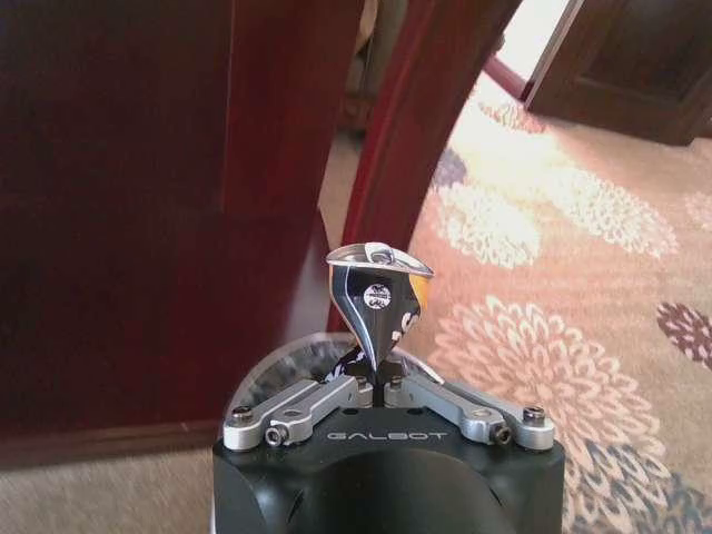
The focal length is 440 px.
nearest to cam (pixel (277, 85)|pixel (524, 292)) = Pixel (277, 85)
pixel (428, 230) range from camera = 109.5 cm
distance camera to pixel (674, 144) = 215.8 cm
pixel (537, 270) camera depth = 108.2 cm
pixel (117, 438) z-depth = 51.1 cm
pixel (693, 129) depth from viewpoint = 212.2 cm
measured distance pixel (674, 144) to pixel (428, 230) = 185.3 cm
